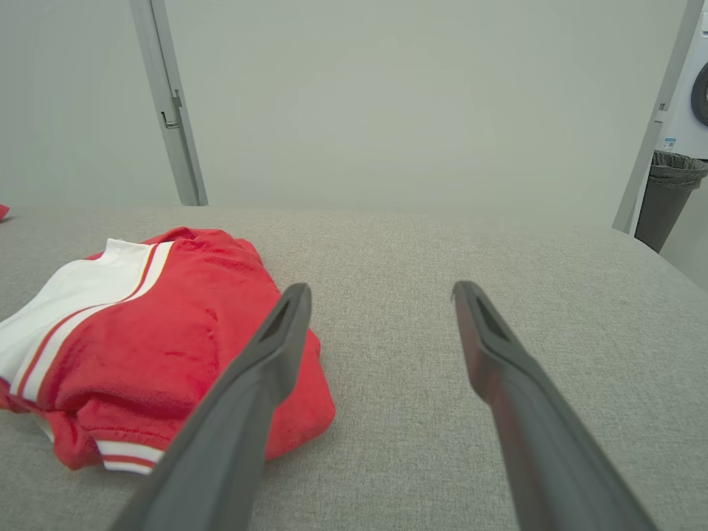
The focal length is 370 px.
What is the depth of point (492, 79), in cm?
66.1
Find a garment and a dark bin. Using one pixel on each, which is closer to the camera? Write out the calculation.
Garment: at (105, 358), depth ≈ 19.0 cm
Dark bin: at (675, 174), depth ≈ 96.1 cm
Compare the depths: 19.0 < 96.1
Answer: garment
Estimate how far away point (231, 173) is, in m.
0.814
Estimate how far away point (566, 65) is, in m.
0.637
